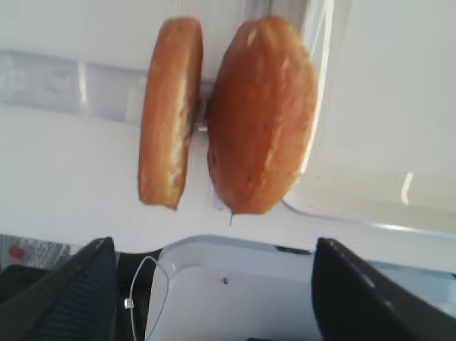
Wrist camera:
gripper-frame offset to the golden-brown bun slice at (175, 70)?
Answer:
15 millimeters to the left, 51 millimeters up, 51 millimeters forward.
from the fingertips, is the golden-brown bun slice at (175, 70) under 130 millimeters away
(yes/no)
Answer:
Yes.
